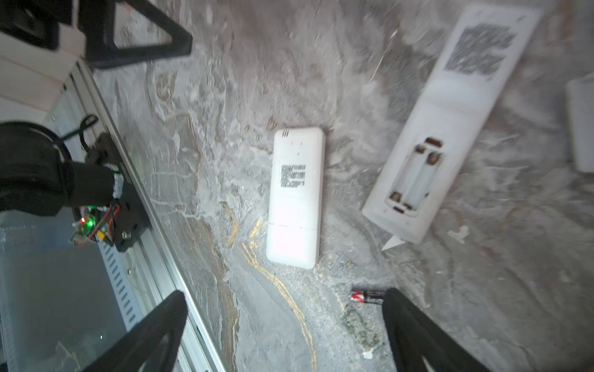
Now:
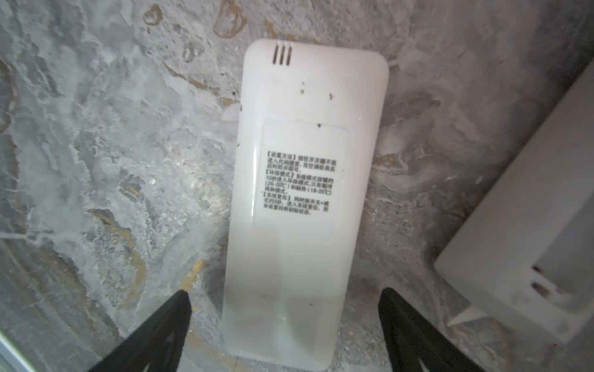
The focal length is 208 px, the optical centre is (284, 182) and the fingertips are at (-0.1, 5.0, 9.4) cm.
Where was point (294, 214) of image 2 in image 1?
[291, 188]
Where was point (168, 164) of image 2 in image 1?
[249, 179]
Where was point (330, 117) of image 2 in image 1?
[301, 150]
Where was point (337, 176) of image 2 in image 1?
[306, 171]
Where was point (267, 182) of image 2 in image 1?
[281, 177]
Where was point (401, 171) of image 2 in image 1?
[342, 170]
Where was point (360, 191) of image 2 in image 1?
[316, 175]
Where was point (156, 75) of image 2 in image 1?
[246, 147]
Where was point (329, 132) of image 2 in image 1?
[302, 155]
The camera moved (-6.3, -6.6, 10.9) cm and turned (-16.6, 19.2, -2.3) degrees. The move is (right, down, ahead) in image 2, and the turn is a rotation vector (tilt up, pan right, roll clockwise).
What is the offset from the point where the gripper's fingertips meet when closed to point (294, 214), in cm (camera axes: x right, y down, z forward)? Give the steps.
Match in image 1: (291, 188)
Lens distortion: small
With the camera's turn undone = (291, 188) rotated by (16.6, -19.2, 2.3) degrees = (219, 123)
Shift in y = 123 − 214 = -91 px
Pixels from centre = 123 − 182 = -59 px
Depth = (focal length × move down − pixels from centre × move ahead) / shift = (208 × (-6.6) − (-59) × 10.9) / (-91) = (-1372.8 − (-643.1)) / (-91) = -729.7 / (-91) = 8.0 cm
Right of the camera = (x − centre x) × depth / focal length = (294 − 284) × 8.0 / 208 = 0.4 cm
Down from the camera = (y − centre y) × depth / focal length = (214 − 182) × 8.0 / 208 = 1.2 cm
Offset = (right, down, depth) − fingertips = (0.4, 1.2, 8.0) − (-0.1, 5.0, 9.4) = (0.5, -3.8, -1.4) cm
Is that point where the fingertips would close? no
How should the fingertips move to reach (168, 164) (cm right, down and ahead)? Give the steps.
Match in image 1: (249, 179)
Lens distortion: small
With the camera's turn undone = (249, 179) rotated by (16.6, -19.2, 2.3) degrees = (167, 108)
Shift in y = 108 − 164 = -56 px
Pixels from centre = 108 − 182 = -74 px
Depth = (focal length × move down − pixels from centre × move ahead) / shift = (208 × (-6.6) − (-74) × 10.9) / (-56) = (-1372.8 − (-806.6)) / (-56) = -566.2 / (-56) = 10.1 cm
Right of the camera = (x − centre x) × depth / focal length = (168 − 284) × 10.1 / 208 = -5.6 cm
Down from the camera = (y − centre y) × depth / focal length = (164 − 182) × 10.1 / 208 = -0.9 cm
Offset = (right, down, depth) − fingertips = (-5.6, -0.9, 10.1) − (-0.1, 5.0, 9.4) = (-5.5, -5.9, 0.7) cm
Is that point where the fingertips would close? no
